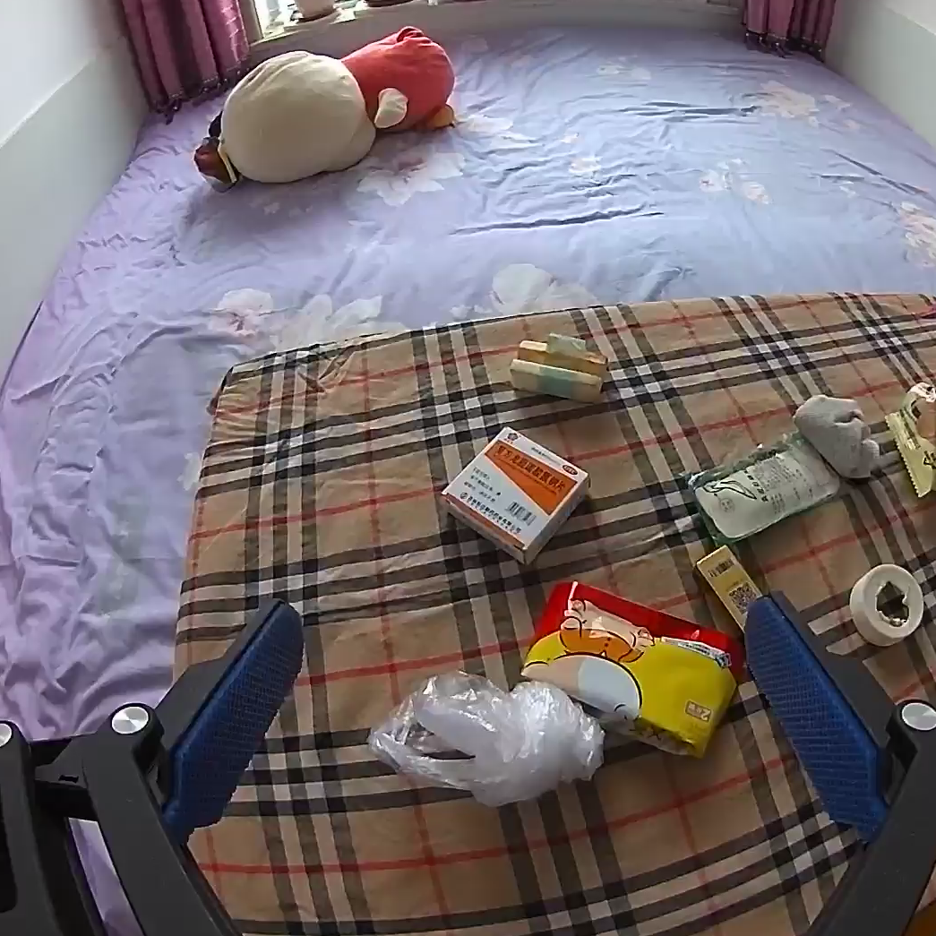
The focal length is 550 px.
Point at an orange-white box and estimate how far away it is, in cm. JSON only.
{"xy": [515, 493], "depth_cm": 25.1}
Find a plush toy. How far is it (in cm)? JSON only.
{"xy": [305, 113], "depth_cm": 79.0}
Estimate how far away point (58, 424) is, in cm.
56.7
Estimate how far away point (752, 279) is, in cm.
72.4
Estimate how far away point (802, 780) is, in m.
0.181
